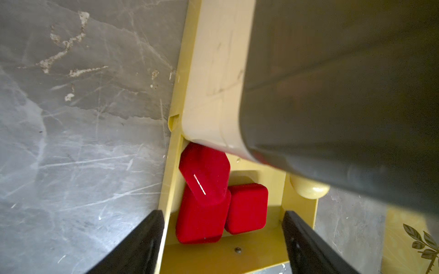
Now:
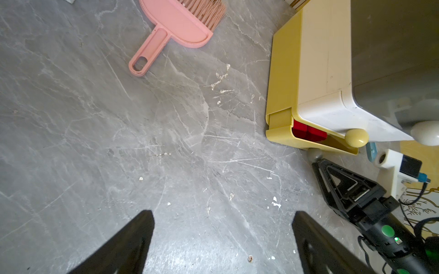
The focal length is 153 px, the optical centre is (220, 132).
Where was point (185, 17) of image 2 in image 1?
out of view
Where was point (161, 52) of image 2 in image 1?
out of view
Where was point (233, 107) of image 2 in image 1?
[109, 101]
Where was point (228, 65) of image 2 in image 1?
[82, 14]
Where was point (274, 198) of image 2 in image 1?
hidden
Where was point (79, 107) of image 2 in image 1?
out of view
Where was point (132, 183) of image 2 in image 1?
out of view
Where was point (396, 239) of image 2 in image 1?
out of view
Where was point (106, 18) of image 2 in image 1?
out of view
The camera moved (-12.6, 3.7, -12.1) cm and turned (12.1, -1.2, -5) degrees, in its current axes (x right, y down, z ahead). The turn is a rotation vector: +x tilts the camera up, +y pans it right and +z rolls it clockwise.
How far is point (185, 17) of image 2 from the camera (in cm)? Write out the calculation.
Same point in image 1: out of view, so can't triangulate
Depth by eye ≈ 24.6 cm
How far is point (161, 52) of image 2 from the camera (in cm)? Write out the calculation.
Same point in image 1: out of view, so can't triangulate
Depth by eye ≈ 23.0 cm
